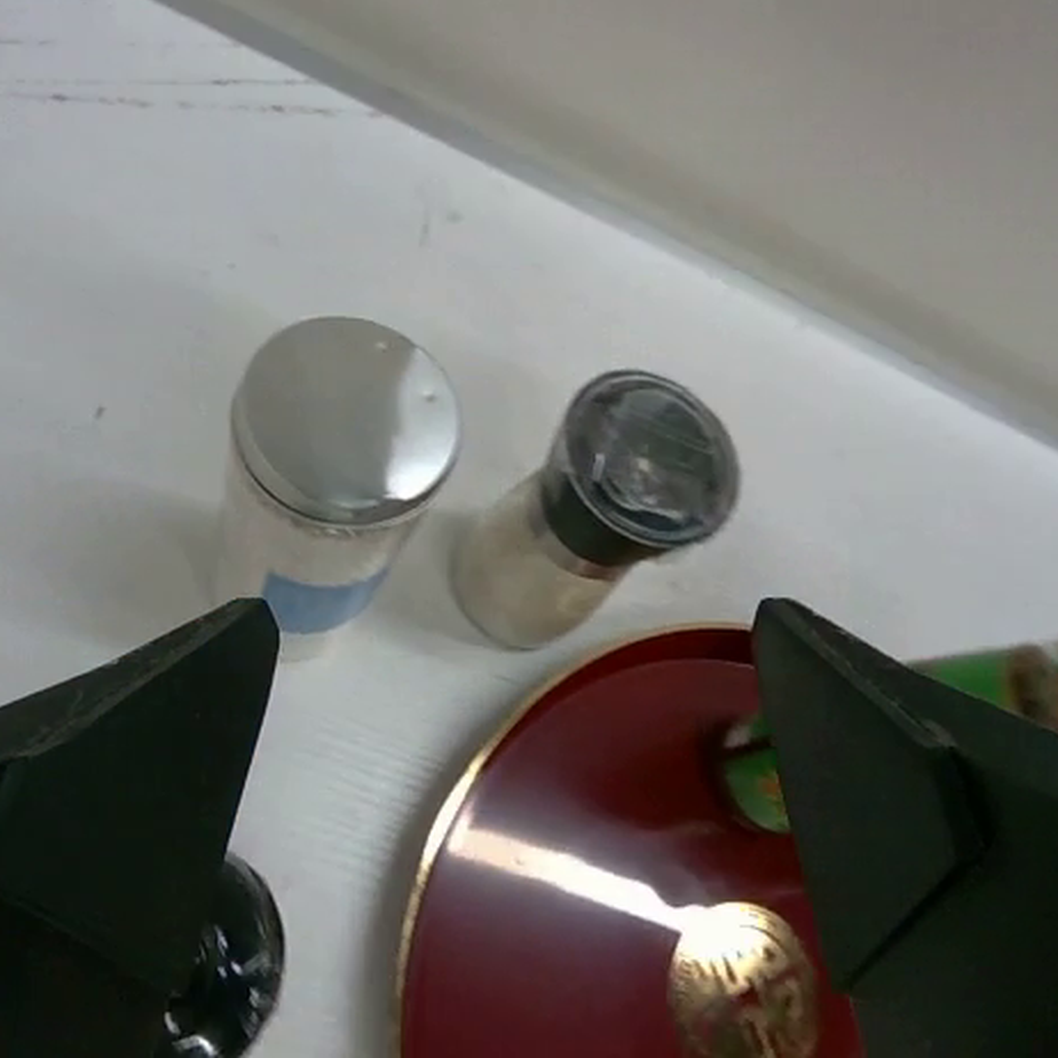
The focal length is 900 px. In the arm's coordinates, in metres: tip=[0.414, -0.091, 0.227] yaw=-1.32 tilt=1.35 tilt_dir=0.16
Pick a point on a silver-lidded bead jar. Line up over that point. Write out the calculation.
Silver-lidded bead jar: pixel (344, 415)
Where the gripper would land: (309, 801)
Error right in the picture ≈ -0.022 m (as if seen from straight overhead; perspective puts the point's pixel right of the landing spot)
Error up in the picture ≈ 0.075 m
Picture right, in the arm's axes = (cos(yaw), sin(yaw)) = (cos(-1.32), sin(-1.32)) = (0.248, -0.969)
Picture up, in the arm's axes = (-sin(yaw), cos(yaw)) = (0.969, 0.248)
Move = error right × picture right + error up × picture up = -0.022 × (0.248, -0.969) + 0.075 × (0.969, 0.248) = (0.067, 0.040) m
Target = tip + move = (0.414, -0.091) + (0.067, 0.040) = (0.481, -0.051) m
Distance to move = √(0.067² + 0.040²) = 0.078 m
Already lined up (within 0.02 m)? 0.078 ≥ 0.02, so no
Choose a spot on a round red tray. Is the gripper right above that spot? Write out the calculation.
Round red tray: pixel (594, 914)
Where the gripper would land: (309, 801)
Error right in the picture ≈ 0.114 m
Error up in the picture ≈ -0.038 m
Picture right, in the arm's axes = (cos(yaw), sin(yaw)) = (cos(-1.32), sin(-1.32)) = (0.248, -0.969)
Picture up, in the arm's axes = (-sin(yaw), cos(yaw)) = (0.969, 0.248)
Move = error right × picture right + error up × picture up = 0.114 × (0.248, -0.969) + (-0.038) × (0.969, 0.248) = (-0.009, -0.120) m
Target = tip + move = (0.414, -0.091) + (-0.009, -0.120) = (0.405, -0.211) m
Distance to move = √((-0.009)² + (-0.120)²) = 0.120 m
Lined up (within 0.02 m)? 0.120 ≥ 0.02, so no
